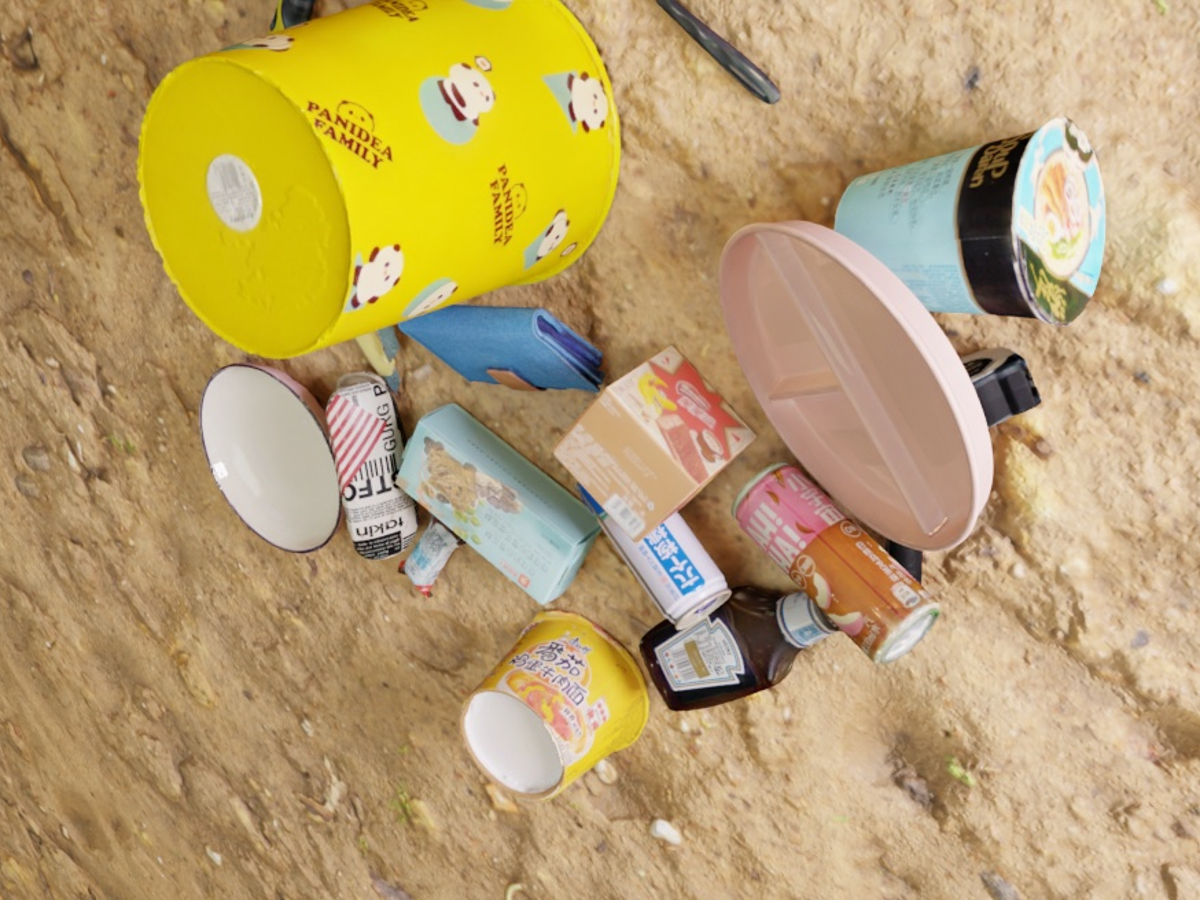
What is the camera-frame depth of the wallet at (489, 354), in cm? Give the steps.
Edges: (413, 340), (598, 349)
Real span across the view ≈ 14.0 cm
Span in the image = √((598 − 413)² + (349 − 340)²) = 185 px
Focal length ≈ 1260 px
Depth = focal length × real span / span in the image = 1260 × 14.0 / 185 = 95.4 cm
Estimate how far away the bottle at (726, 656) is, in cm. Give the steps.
Edges: (653, 684), (818, 608)
Real span across the view ≈ 13.6 cm
Span in the image = √((818 − 653)² + (684 − 608)²) = 182 px
Depth = focal length × real span / span in the image = 1260 × 13.6 / 182 = 94.2 cm
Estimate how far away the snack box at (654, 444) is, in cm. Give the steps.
Edges: (594, 499), (713, 389)
Real span across the view ≈ 11.5 cm
Span in the image = √((713 − 594)² + (499 − 389)²) = 162 px
Depth = focal length × real span / span in the image = 1260 × 11.5 / 162 = 89.4 cm
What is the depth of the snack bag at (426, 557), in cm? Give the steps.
Edges: (448, 528), (411, 584)
Real span across the view ≈ 6.0 cm
Span in the image = √((448 − 411)² + (584 − 528)²) = 67 px
Depth = focal length × real span / span in the image = 1260 × 6.0 / 67 = 112.8 cm
